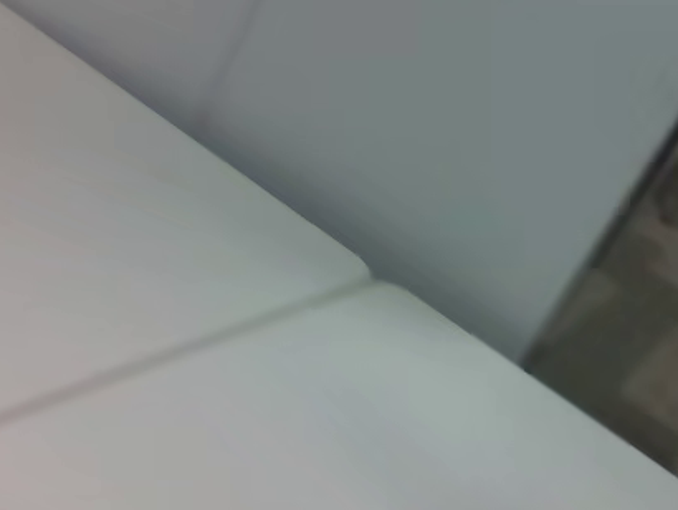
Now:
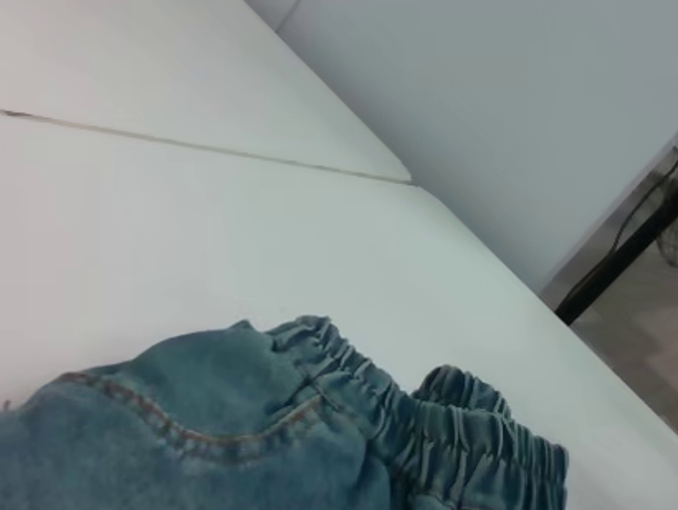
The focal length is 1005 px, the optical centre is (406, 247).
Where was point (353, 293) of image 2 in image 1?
[326, 507]
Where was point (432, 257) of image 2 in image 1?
[407, 386]
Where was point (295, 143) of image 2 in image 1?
[232, 299]
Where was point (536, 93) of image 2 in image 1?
[481, 150]
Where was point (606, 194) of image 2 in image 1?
[578, 244]
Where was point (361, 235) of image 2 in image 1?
[324, 403]
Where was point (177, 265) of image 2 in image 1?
out of view
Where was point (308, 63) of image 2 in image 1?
[234, 157]
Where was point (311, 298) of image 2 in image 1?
out of view
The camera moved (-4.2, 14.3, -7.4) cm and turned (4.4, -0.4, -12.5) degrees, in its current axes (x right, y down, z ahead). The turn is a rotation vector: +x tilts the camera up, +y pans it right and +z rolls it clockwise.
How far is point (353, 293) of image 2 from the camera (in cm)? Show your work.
Match in image 1: (326, 507)
Lens distortion: small
With the camera's turn undone = (326, 507) rotated by (-4.4, 0.4, 12.5) degrees = (267, 567)
Shift in y = 567 - 293 = 274 px
Pixels from centre = 567 - 247 = 320 px
Depth = (focal length · move down - pixels from centre · move ahead) / shift = (1005 · 14.3 - 320 · (-7.4)) / 274 = (14371.5 - (-2368)) / 274 = 16739.5 / 274 = 61.1 cm
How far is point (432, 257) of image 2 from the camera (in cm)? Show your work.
Match in image 1: (407, 386)
Lens distortion: small
With the camera's turn undone = (407, 386) rotated by (-4.4, 0.4, 12.5) degrees = (375, 463)
Shift in y = 463 - 257 = 206 px
Pixels from centre = 463 - 247 = 216 px
Depth = (focal length · move down - pixels from centre · move ahead) / shift = (1005 · 14.3 - 216 · (-7.4)) / 206 = (14371.5 - (-1598.4)) / 206 = 15969.9 / 206 = 77.5 cm
